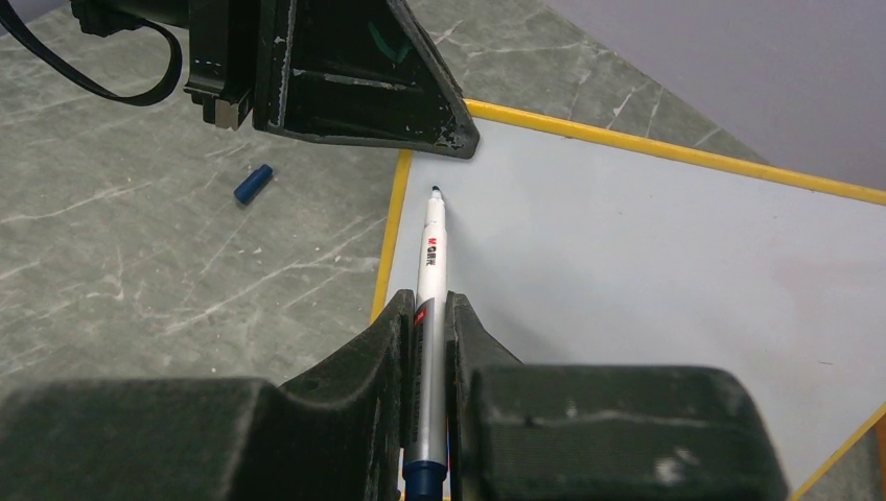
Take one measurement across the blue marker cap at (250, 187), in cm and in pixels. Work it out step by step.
Real size ≈ 4.0 cm
Endpoints: (238, 200), (269, 168)
Size in the image = sqrt((269 - 238)^2 + (200 - 168)^2) = 45 px
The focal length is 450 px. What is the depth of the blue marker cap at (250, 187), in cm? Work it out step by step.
Depth = focal length * real size / size in the image = 450 * 4.0 / 45 = 40.0 cm
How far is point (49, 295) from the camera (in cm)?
34.2
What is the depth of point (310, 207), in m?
0.419
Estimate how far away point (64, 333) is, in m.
0.335
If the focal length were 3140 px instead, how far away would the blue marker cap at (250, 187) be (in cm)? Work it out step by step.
Depth = focal length * real size / size in the image = 3140 * 4.0 / 45 = 279.1 cm
